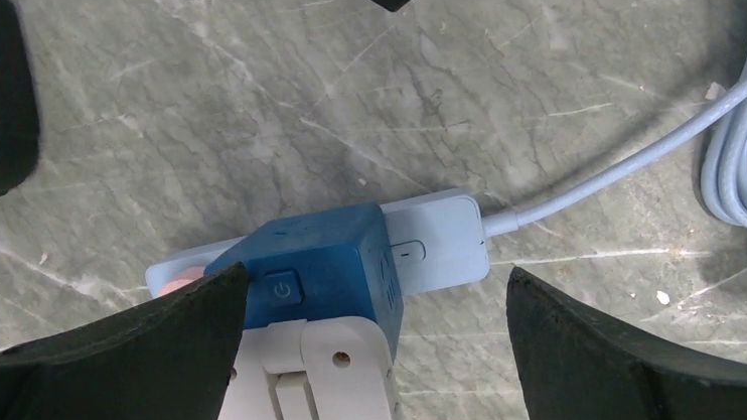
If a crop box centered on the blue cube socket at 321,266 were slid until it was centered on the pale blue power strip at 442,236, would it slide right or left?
Right.
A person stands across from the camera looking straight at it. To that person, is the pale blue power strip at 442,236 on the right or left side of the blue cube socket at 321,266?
Left.
